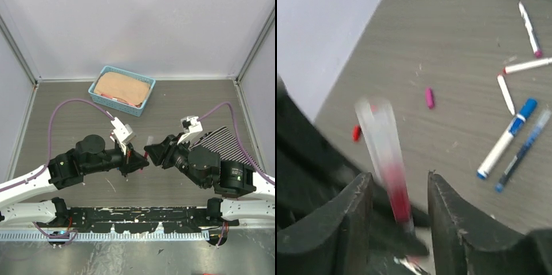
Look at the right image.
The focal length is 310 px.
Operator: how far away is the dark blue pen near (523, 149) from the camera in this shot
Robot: 0.460 m
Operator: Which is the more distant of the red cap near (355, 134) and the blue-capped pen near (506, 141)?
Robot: The red cap
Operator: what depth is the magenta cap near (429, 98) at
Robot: 0.592 m
